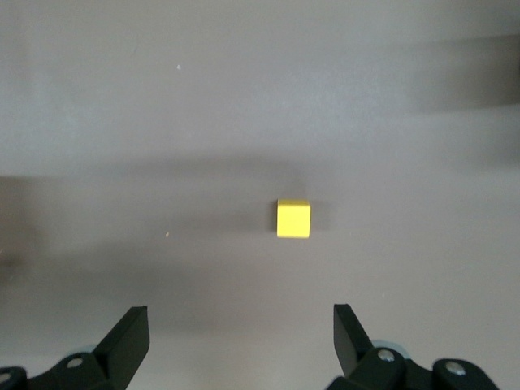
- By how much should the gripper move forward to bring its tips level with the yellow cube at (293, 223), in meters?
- 0.319m
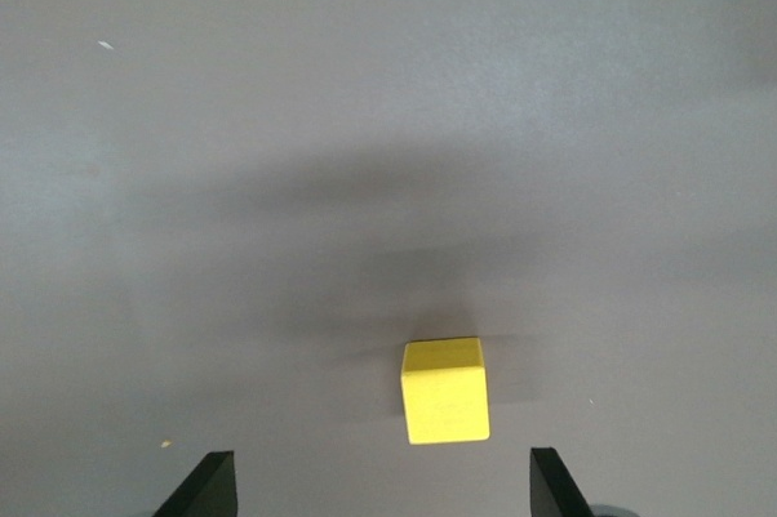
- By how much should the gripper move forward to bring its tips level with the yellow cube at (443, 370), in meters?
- 0.134m
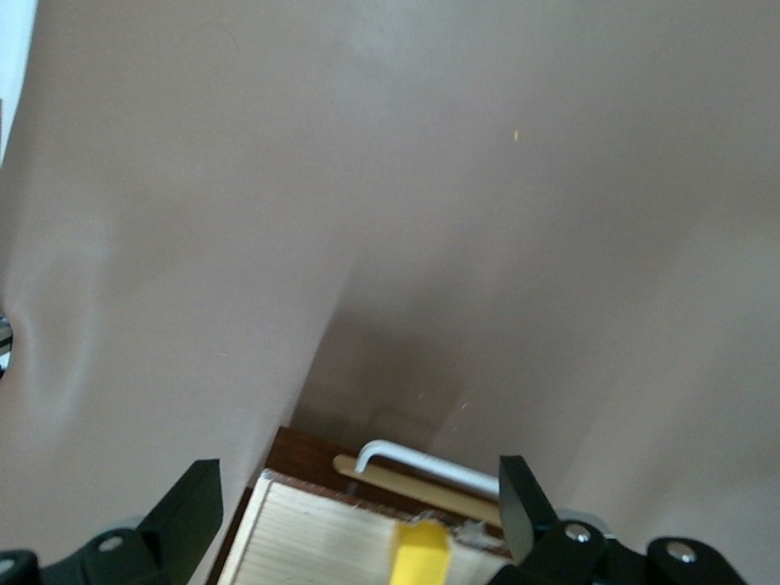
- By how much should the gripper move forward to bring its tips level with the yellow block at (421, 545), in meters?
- 0.246m
